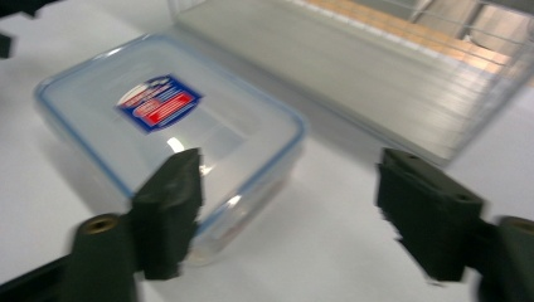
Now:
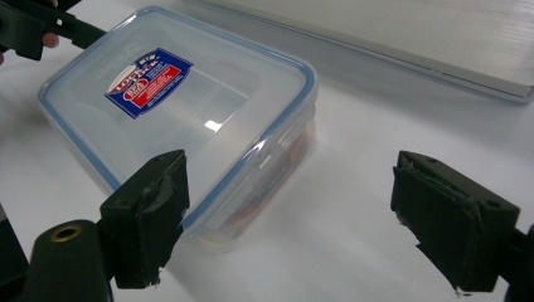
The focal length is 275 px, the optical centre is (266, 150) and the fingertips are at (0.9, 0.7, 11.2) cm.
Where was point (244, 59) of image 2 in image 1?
[247, 103]
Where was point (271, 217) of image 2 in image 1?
[248, 237]
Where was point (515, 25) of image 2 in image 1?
[437, 114]
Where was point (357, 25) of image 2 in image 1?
[331, 88]
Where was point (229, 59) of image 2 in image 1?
[234, 100]
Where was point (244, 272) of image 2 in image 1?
[223, 284]
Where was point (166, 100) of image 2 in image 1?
[177, 124]
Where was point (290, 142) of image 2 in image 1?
[279, 177]
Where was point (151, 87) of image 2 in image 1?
[163, 109]
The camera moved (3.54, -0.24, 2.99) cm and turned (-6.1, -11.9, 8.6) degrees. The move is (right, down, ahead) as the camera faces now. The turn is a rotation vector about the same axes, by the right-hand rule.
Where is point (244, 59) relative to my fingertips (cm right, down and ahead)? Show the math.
In image 1: (247, 103)
Lens distortion: small
Corrected for the turn = (247, 103) rotated by (6.1, 11.9, -8.6) degrees = (295, 71)
Parallax in x = 295 - 244 = 51 px
Pixels from centre = 295 - 266 = 29 px
Depth = (focal length * move right - pixels from centre * move ahead) / parallax = (275 * 3.54 - 29 * 2.99) / 51 = (973.5 - 86.71) / 51 = 886.79 / 51 = 17.4 cm
Right of the camera = (x - centre x) * depth / focal length = (244 - 266) * 17.4 / 275 = -1.4 cm
Down from the camera = (y - centre y) * depth / focal length = (59 - 150) * 17.4 / 275 = -5.8 cm
Offset = (right, down, depth) - fingertips = (-1.4, -5.8, 17.4) - (0.9, 0.7, 11.2) = (-2.3, -6.5, 6.2) cm
Would the fingertips close on that exact spot? no
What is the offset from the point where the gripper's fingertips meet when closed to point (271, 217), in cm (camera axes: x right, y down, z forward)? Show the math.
In image 1: (248, 237)
Lens distortion: small
Corrected for the turn = (248, 237) rotated by (6.1, 11.9, -8.6) degrees = (316, 204)
Parallax in x = 316 - 271 = 45 px
Pixels from centre = 316 - 266 = 50 px
Depth = (focal length * move right - pixels from centre * move ahead) / parallax = (275 * 3.54 - 50 * 2.99) / 45 = (973.5 - 149.5) / 45 = 824 / 45 = 18.3 cm
Right of the camera = (x - centre x) * depth / focal length = (271 - 266) * 18.3 / 275 = 0.3 cm
Down from the camera = (y - centre y) * depth / focal length = (217 - 150) * 18.3 / 275 = 4.5 cm
Offset = (right, down, depth) - fingertips = (0.3, 4.5, 18.3) - (0.9, 0.7, 11.2) = (-0.6, 3.8, 7.1) cm
Would the fingertips close on that exact spot? no
